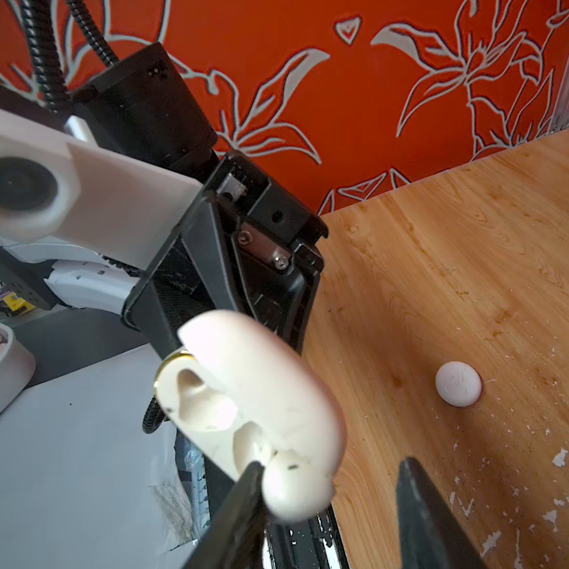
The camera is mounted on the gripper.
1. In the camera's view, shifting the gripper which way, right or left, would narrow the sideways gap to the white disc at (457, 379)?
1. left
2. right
2. right
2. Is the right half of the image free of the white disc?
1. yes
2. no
2. no
